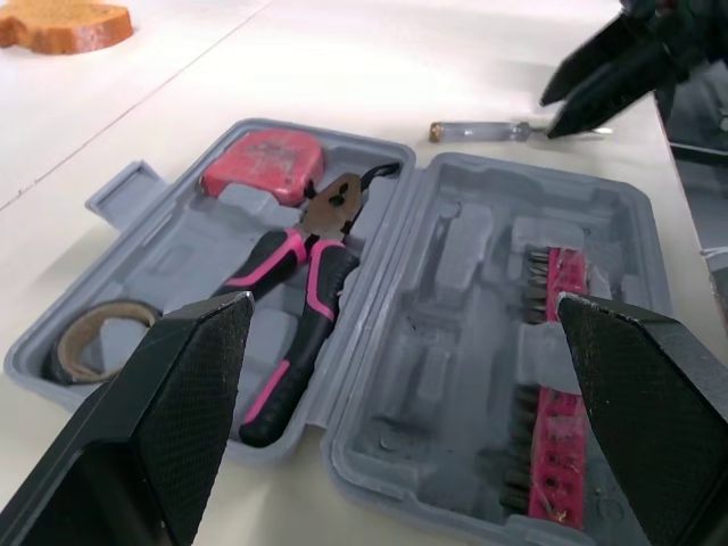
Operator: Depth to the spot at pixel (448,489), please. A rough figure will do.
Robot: 152 millimeters
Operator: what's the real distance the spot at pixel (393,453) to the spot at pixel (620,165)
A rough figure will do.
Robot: 252 millimeters
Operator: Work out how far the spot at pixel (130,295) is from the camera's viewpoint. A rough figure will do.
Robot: 203 millimeters
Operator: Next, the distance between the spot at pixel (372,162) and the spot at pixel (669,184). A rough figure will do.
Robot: 191 millimeters
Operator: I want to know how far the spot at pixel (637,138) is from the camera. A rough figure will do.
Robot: 325 millimeters
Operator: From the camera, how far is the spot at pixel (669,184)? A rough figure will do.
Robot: 285 millimeters
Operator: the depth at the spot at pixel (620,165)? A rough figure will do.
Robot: 298 millimeters
